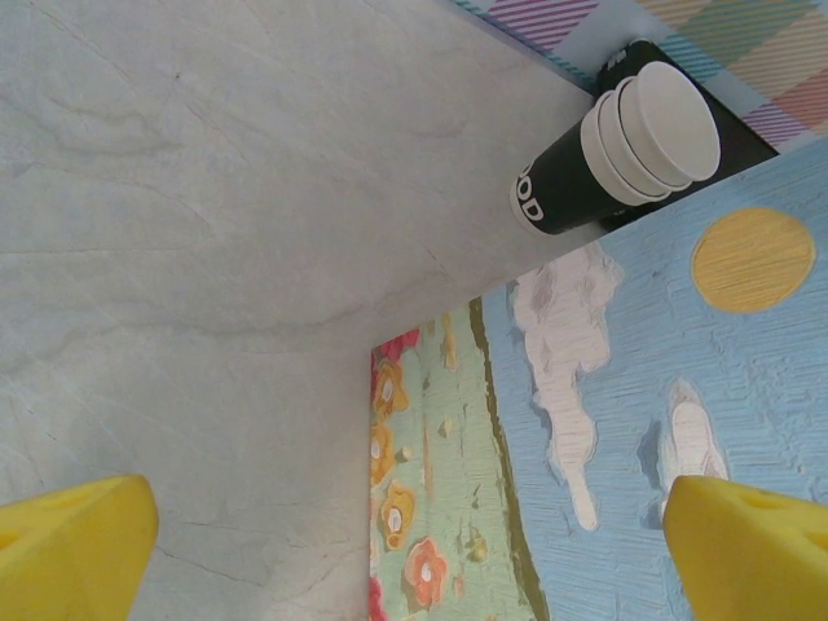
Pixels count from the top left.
Q1. Suppose we store range-from-camera for the sun and the cup. Which gets the minimum of the two ranges, the cup or the sun?
A1. the sun

Q2. Suppose the image is cut down the middle and the two halves trade places. Would the cup then sit in the left-hand half?
A2. yes

Q3. Does the cup fail to be farther from the lens than the sun?
A3. no

Q4. Which side of the sun do I put my fingers on to slide it closer to the gripper, right or left, in the camera view?
A4. right

Q5. Nudging the cup sideways with fingers on its left side in the camera's view: away from the gripper or toward the gripper?
A5. away from the gripper

